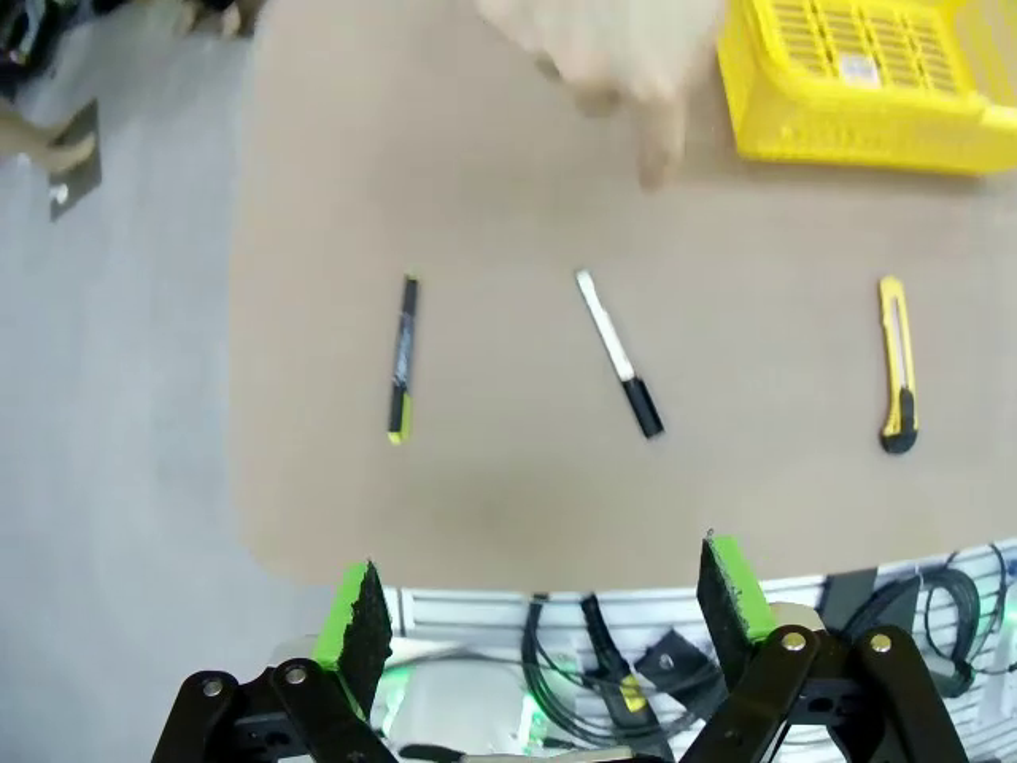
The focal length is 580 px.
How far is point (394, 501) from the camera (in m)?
0.450
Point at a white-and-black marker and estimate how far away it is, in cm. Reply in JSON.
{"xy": [633, 385], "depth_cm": 41.9}
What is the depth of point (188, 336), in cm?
143.2
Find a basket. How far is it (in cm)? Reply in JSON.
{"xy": [898, 96], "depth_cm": 22.5}
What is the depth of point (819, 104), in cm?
26.5
